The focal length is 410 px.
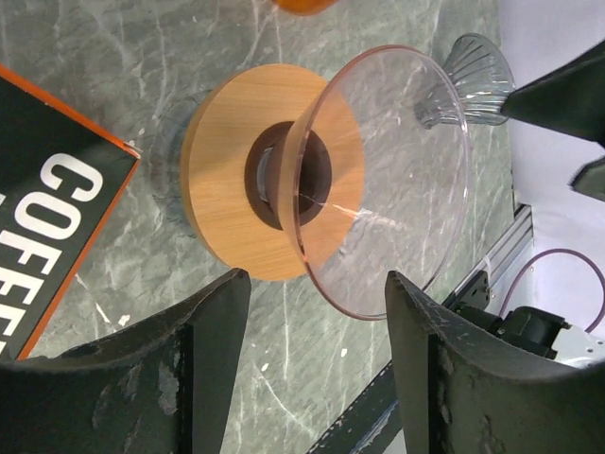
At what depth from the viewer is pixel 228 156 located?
205 mm

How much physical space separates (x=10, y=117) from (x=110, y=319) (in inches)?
5.86

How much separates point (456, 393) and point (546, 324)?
51.4 cm

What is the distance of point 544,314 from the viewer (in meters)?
0.495

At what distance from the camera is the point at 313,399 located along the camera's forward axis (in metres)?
0.434

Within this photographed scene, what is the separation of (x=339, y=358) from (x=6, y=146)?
361 millimetres

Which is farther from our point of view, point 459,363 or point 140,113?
point 140,113

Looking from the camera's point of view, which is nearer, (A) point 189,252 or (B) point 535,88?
(B) point 535,88

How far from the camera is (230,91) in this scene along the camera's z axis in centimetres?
20.1

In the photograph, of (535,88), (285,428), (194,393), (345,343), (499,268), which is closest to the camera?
(194,393)

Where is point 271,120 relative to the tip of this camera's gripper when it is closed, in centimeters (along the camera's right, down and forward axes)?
(-2.1, -7.4, 6.8)

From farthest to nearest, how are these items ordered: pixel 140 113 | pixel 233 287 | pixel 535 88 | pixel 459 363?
pixel 140 113 → pixel 535 88 → pixel 233 287 → pixel 459 363

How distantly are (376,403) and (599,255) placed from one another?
1.612 feet

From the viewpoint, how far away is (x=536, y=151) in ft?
2.186

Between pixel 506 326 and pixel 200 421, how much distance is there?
518 mm

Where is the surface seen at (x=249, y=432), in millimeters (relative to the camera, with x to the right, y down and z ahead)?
(-50, 193, 385)

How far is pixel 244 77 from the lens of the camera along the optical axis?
0.204m

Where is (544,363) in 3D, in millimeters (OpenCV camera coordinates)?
(41, 23, 65)

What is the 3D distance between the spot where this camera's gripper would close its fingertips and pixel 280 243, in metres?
0.087

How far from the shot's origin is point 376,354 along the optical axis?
1.619 feet

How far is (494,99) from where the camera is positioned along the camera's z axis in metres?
0.422

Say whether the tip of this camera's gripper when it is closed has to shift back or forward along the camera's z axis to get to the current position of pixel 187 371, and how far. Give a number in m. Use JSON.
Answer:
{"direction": "back", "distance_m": 0.062}

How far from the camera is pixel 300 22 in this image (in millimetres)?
345

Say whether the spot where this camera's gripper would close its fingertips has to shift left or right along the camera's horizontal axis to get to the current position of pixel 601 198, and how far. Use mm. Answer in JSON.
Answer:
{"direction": "right", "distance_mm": 127}

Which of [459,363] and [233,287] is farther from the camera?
[233,287]

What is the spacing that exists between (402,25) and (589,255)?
553 millimetres

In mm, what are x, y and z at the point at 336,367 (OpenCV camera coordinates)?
(38, 155, 449)
